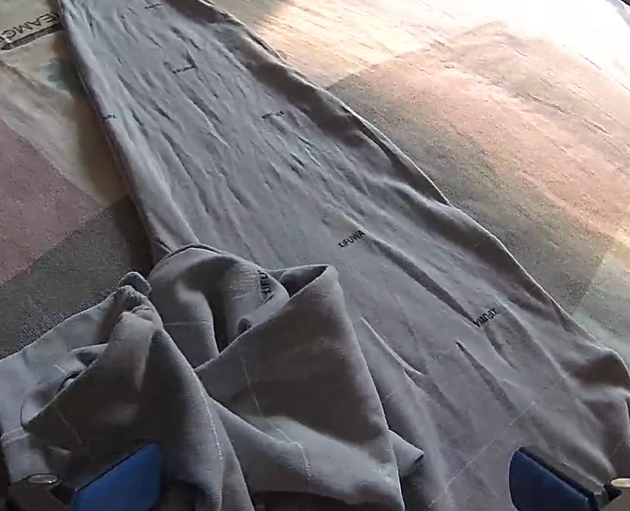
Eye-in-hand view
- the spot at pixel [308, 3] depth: 0.514 metres
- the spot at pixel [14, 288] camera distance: 0.238 metres
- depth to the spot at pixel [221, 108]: 0.363 metres
